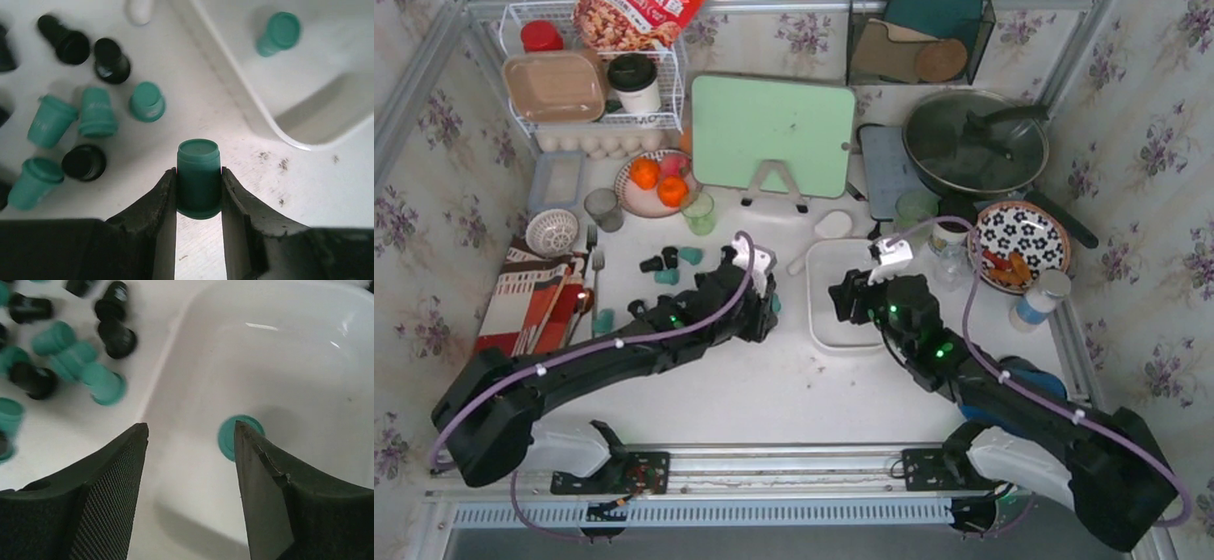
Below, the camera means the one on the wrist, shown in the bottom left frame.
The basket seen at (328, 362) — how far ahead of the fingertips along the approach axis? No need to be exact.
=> 5 inches
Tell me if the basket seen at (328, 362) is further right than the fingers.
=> Yes
